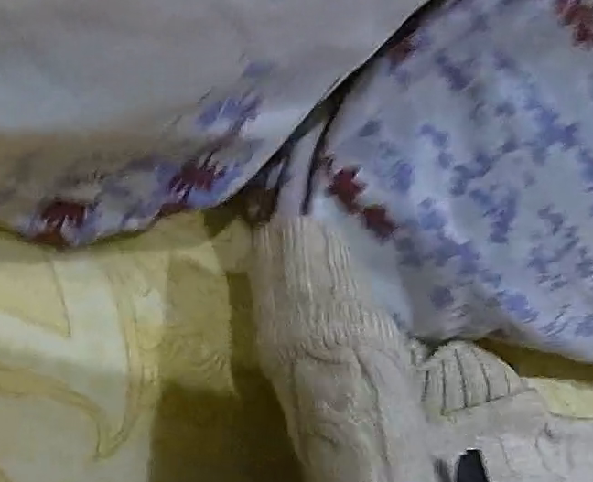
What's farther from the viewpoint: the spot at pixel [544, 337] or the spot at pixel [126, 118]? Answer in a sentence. As for the spot at pixel [544, 337] and the spot at pixel [126, 118], the farther away is the spot at pixel [544, 337].
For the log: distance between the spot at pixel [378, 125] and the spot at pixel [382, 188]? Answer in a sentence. The real-world distance between the spot at pixel [378, 125] and the spot at pixel [382, 188] is approximately 1.4 cm.
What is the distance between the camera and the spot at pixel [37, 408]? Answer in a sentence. The range from the camera to the spot at pixel [37, 408] is 10.3 cm.
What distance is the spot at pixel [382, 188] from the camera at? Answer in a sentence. The estimated depth of the spot at pixel [382, 188] from the camera is 12.4 cm.
